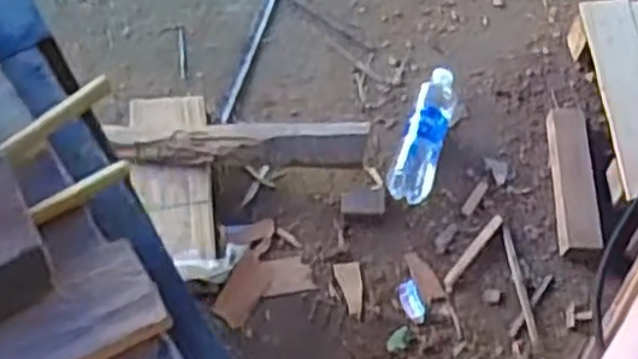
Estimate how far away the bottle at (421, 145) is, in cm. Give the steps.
Edges: (450, 71), (402, 202)
True size ≈ 20.7 cm
Size in pixels = √((450 - 402)² + (202 - 71)²) = 140 px
Focal length ≈ 800 px
Depth = focal length · true size / size in pixels = 800 · 20.7 / 140 = 118.3 cm
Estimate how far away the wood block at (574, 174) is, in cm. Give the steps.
Edges: (565, 107), (583, 260)
True size ≈ 22.5 cm
Size in pixels = √((583 - 565)² + (260 - 107)²) = 154 px
Depth = focal length · true size / size in pixels = 800 · 22.5 / 154 = 116.9 cm
